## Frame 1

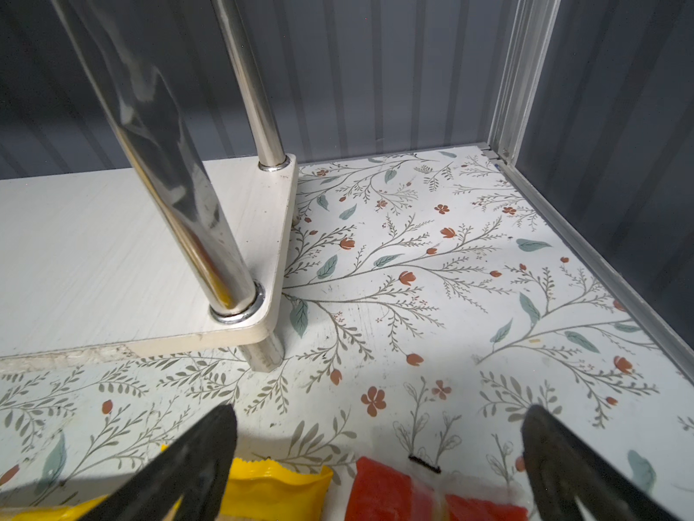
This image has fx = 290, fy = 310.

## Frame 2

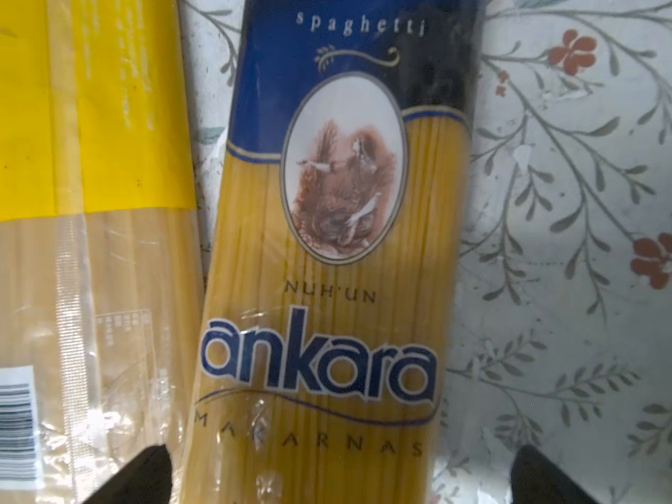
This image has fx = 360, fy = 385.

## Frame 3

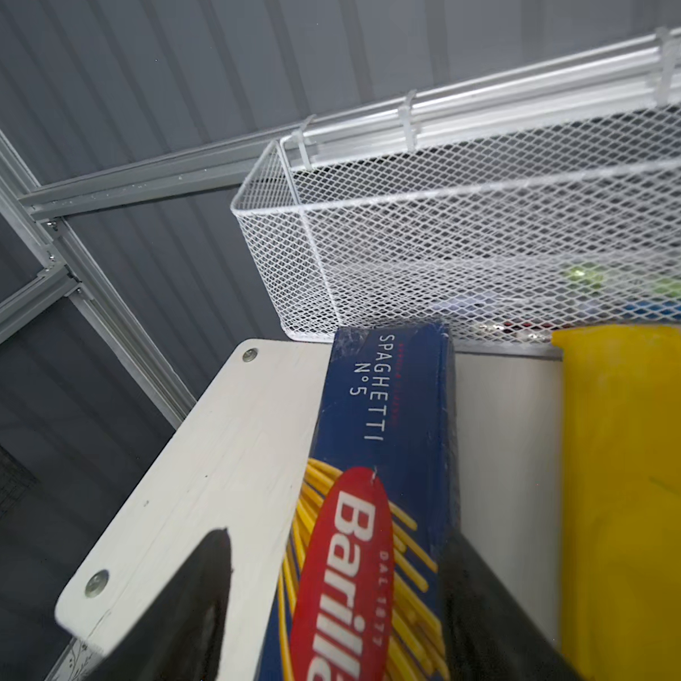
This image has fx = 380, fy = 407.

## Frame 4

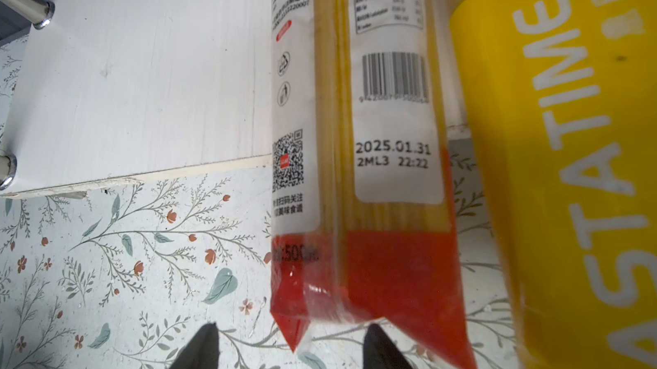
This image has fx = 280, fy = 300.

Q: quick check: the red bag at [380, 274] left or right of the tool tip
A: right
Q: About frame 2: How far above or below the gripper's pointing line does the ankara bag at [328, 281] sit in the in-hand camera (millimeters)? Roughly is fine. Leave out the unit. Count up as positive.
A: 32
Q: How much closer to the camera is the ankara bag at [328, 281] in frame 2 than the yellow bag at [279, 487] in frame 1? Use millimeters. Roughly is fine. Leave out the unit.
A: 32
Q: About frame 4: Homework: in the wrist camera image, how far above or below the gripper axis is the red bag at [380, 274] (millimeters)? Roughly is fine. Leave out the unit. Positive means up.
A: 17
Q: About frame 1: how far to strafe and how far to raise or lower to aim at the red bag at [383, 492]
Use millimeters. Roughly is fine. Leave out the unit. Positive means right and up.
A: (3, -68)
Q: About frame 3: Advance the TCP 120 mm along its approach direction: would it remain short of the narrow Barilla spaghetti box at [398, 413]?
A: No
